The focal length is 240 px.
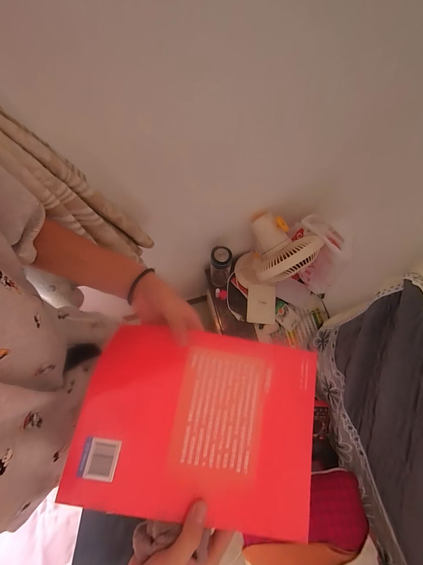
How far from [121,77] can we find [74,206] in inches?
8.32

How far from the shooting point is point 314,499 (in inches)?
23.66

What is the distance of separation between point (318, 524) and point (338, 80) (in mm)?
886

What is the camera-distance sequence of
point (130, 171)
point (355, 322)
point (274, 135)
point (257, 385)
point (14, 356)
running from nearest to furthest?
point (14, 356) → point (257, 385) → point (274, 135) → point (130, 171) → point (355, 322)

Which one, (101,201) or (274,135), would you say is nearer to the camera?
(274,135)

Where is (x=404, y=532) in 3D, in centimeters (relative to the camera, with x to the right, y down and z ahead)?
(46.4, 60.0, 57.4)

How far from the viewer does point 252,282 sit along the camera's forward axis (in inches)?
36.18

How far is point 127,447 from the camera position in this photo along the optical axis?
27.9 cm

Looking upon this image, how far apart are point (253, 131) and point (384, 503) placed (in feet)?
3.025

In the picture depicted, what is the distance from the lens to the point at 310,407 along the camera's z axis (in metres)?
0.312

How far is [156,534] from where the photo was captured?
0.870 ft

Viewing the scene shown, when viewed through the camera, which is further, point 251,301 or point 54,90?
point 251,301

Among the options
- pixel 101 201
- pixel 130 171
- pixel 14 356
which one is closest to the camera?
pixel 14 356

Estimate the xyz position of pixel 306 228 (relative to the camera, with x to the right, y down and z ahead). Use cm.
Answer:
(31.0, -17.6, 77.6)

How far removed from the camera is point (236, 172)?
49.3cm

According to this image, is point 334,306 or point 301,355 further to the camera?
point 334,306

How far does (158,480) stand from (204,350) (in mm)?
150

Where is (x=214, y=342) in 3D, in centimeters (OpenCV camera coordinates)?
(0.4, 7.9, 31.6)

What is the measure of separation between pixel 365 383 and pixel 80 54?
796 mm

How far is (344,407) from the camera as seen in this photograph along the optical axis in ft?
2.157

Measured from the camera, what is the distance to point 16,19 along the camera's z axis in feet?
0.716

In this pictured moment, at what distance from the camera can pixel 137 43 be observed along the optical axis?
7.70 inches

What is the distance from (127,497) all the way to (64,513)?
0.683m
